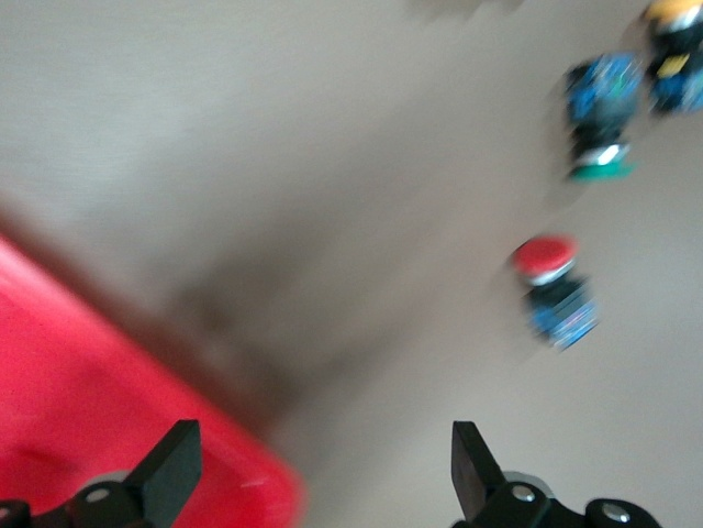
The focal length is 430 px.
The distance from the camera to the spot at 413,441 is 12.2 inches.
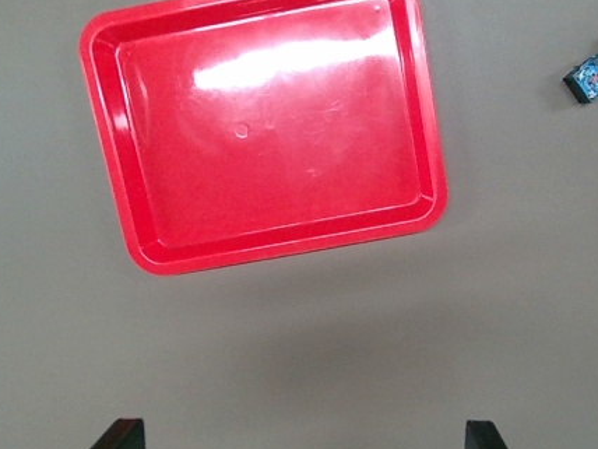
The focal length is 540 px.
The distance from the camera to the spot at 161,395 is 24.7 inches.
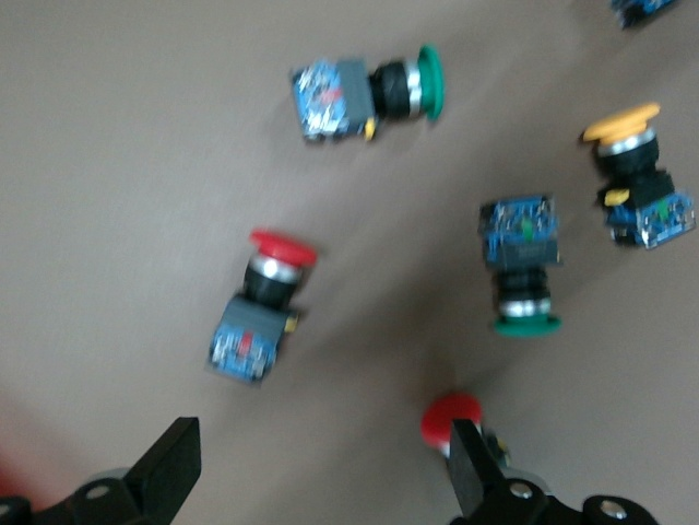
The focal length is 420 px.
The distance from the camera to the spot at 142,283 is 9.6 inches.
